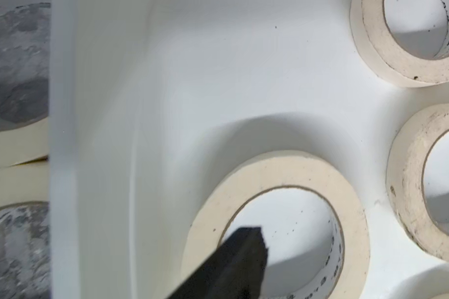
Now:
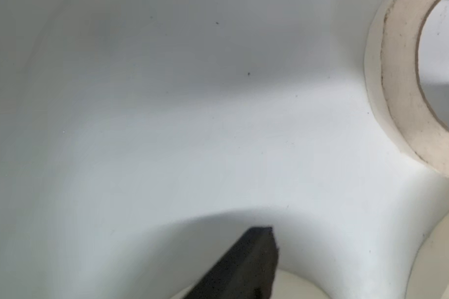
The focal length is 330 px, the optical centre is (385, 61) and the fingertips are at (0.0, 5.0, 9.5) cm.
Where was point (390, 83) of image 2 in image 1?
[368, 22]
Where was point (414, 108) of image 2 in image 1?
[384, 37]
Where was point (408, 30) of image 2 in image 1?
out of view
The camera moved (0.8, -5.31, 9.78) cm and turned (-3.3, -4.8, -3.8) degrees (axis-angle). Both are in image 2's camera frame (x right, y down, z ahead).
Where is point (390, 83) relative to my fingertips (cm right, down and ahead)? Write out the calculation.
Match in image 1: (368, 22)
Lens distortion: small, but non-square pixels can throw off triangulation
Depth by eye: about 15.7 cm
Right of the camera = (x - centre x) * depth / focal length = (390 - 385) * 15.7 / 330 = 0.2 cm
Down from the camera = (y - centre y) * depth / focal length = (83 - 61) * 15.7 / 330 = 1.0 cm
From the fingertips = (right, down, depth) - fingertips = (0.2, 1.0, 15.7) - (0.0, 5.0, 9.5) = (0.2, -4.0, 6.2) cm
Between the fingers? no
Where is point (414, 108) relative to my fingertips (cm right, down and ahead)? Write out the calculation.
Match in image 1: (384, 37)
Lens distortion: small
Without the rotation = (384, 37) rotated by (3.3, 4.8, 3.8) degrees = (414, 19)
Shift in y = 19 - 108 = -89 px
Pixels from centre = 19 - 61 = -42 px
Depth = (focal length * move down - pixels from centre * move ahead) / shift = (330 * (-5.31) - (-42) * 9.78) / (-89) = (-1752.3 - (-410.76)) / (-89) = -1341.54 / (-89) = 15.1 cm
Right of the camera: about 1.3 cm
Down from the camera: about 2.0 cm
From the fingertips = (right, down, depth) - fingertips = (1.3, 2.0, 15.1) - (0.0, 5.0, 9.5) = (1.3, -3.0, 5.6) cm
Between the fingers? no
